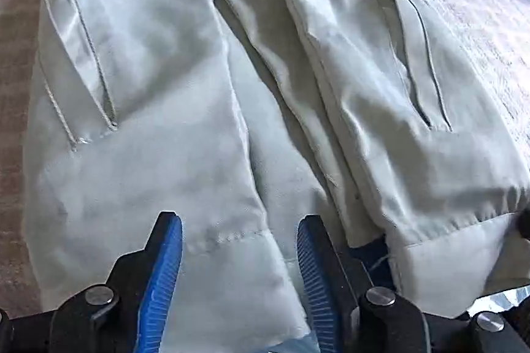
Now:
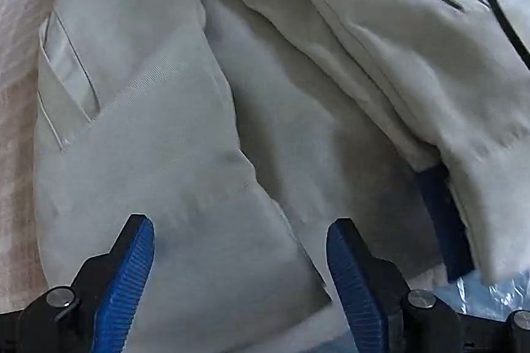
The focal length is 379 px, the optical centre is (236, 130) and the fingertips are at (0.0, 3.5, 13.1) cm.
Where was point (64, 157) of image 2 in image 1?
[77, 157]
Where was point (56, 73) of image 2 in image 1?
[67, 51]
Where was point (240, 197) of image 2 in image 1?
[254, 238]
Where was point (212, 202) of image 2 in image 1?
[230, 238]
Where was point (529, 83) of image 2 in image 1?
[459, 198]
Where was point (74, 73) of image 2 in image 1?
[85, 58]
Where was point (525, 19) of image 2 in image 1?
[472, 144]
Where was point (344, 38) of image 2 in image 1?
[335, 119]
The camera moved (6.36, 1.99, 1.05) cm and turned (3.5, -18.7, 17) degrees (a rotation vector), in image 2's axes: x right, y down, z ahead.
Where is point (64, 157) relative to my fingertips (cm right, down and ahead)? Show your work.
In image 1: (77, 157)
Lens distortion: large, but it has little effect on this depth
Corrected for the turn = (77, 157) rotated by (-3.5, 18.7, -17) degrees = (224, 202)
Disparity in x = 224 - 64 = 160 px
Pixels from centre = 224 - 236 = -12 px
Depth = (focal length * move right - pixels from centre * move ahead) / disparity = (379 * 6.36 - (-12) * 1.05) / 160 = (2410.44 - (-12.6)) / 160 = 2423.04 / 160 = 15.1 cm
Right of the camera ~ -7.4 cm
Down from the camera ~ 1.2 cm
From the fingertips = (right, down, depth) - fingertips = (-7.4, 1.2, 15.1) - (0.0, 3.5, 13.1) = (-7.4, -2.3, 2.0) cm
Would closing now pinch that exact spot? no
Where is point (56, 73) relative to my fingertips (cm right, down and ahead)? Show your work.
In image 1: (67, 51)
Lens distortion: large, but it has little effect on this depth
Corrected for the turn = (67, 51) rotated by (-3.5, 18.7, -17) degrees = (189, 111)
Disparity in x = 189 - 56 = 133 px
Pixels from centre = 189 - 236 = -47 px
Depth = (focal length * move right - pixels from centre * move ahead) / disparity = (379 * 6.36 - (-47) * 1.05) / 133 = (2410.44 - (-49.35)) / 133 = 2459.79 / 133 = 18.5 cm
Right of the camera ~ -9.7 cm
Down from the camera ~ -3.0 cm
From the fingertips = (right, down, depth) - fingertips = (-9.7, -3.0, 18.5) - (0.0, 3.5, 13.1) = (-9.7, -6.5, 5.4) cm
Would closing now pinch that exact spot? no
